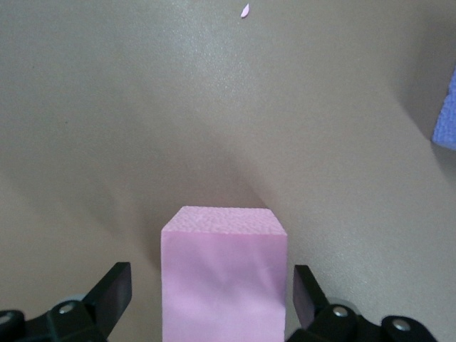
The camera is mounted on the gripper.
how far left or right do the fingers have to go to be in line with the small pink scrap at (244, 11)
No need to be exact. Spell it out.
Two centimetres to the right.

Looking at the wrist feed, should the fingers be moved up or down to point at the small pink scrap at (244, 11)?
Up.

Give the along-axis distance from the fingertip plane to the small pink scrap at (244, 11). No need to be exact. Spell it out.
Three centimetres.

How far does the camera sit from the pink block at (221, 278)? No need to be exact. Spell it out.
Thirteen centimetres.

